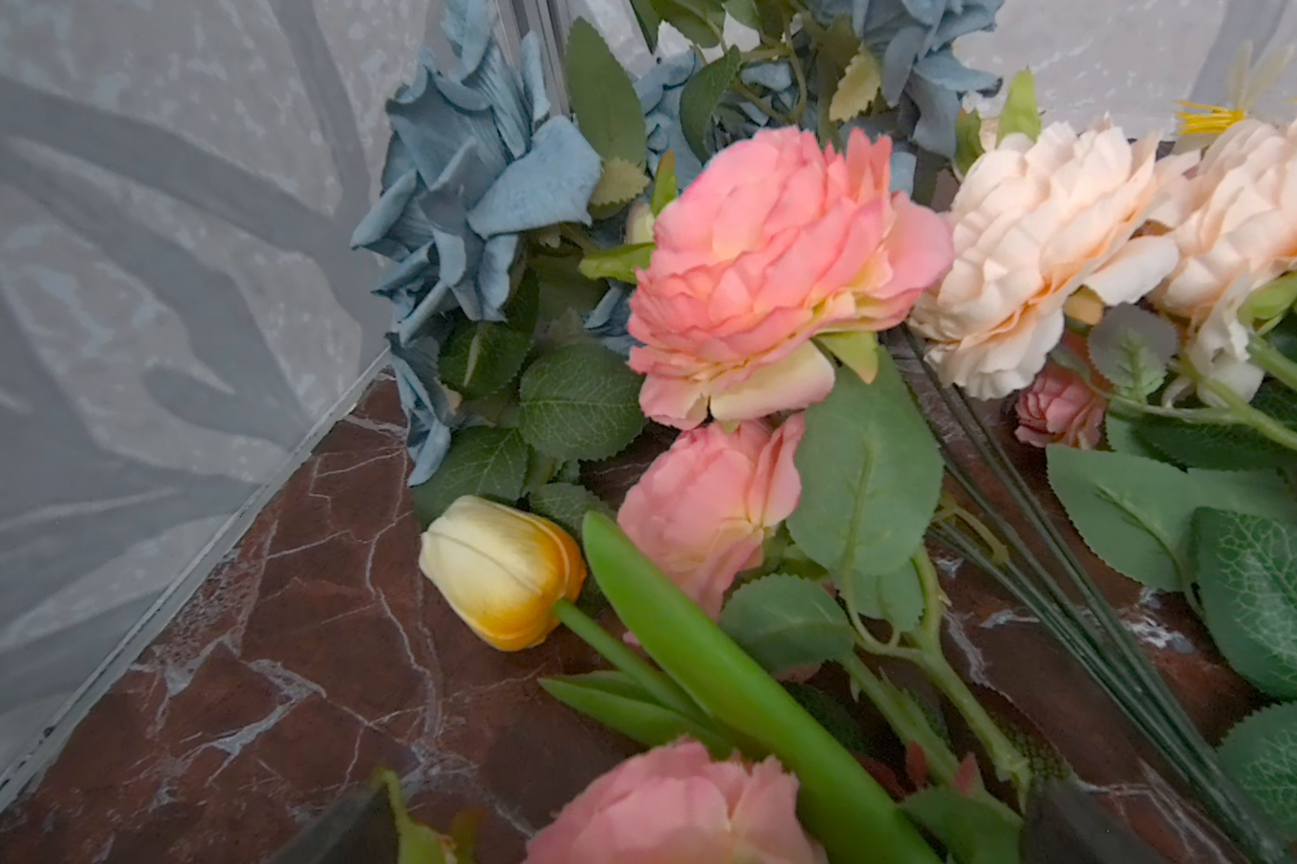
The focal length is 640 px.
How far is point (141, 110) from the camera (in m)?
0.237
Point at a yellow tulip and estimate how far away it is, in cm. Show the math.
Position in the image: (499, 560)
Endpoints: (447, 509), (558, 620)
Size in pixels = sqrt((558 - 447)^2 + (620 - 509)^2) = 157 px
True size ≈ 4.0 cm
Depth = focal length * true size / size in pixels = 640 * 4.0 / 157 = 16.3 cm
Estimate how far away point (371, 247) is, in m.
0.180
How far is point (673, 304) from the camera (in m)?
0.127
